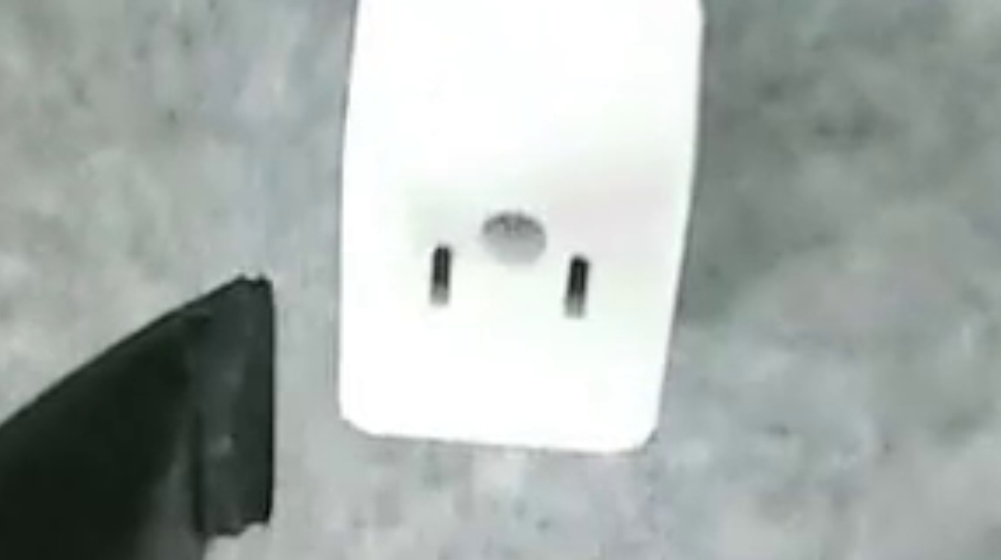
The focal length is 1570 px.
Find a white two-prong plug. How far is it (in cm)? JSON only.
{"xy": [530, 22], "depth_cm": 12.9}
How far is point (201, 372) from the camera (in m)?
0.11
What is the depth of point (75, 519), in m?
0.10
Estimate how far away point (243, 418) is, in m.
0.11
